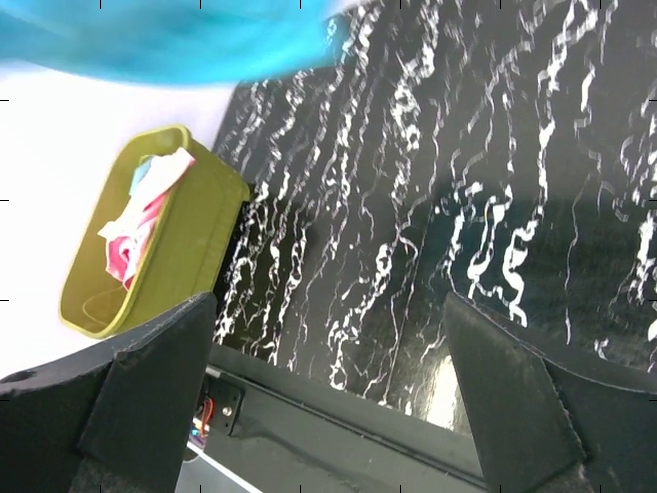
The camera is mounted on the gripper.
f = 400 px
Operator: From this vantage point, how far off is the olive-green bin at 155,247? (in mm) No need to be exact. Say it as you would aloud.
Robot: six hundred fifteen millimetres
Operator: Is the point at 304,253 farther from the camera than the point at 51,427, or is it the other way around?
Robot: the point at 304,253
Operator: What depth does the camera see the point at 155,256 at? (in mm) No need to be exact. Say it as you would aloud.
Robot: six hundred twenty millimetres
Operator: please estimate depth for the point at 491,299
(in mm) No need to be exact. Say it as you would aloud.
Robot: four hundred fifty-three millimetres
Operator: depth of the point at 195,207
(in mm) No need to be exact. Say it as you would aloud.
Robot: six hundred seventy-six millimetres
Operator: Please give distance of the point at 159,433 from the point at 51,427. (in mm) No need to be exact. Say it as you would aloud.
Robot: forty-three millimetres
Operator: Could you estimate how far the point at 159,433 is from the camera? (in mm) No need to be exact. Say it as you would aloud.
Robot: one hundred three millimetres
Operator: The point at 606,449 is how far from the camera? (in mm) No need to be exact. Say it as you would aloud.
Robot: sixty-two millimetres
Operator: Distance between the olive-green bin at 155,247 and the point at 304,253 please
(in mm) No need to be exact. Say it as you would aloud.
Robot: two hundred twenty-nine millimetres
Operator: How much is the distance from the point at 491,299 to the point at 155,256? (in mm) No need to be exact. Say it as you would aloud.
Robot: four hundred eighty-six millimetres
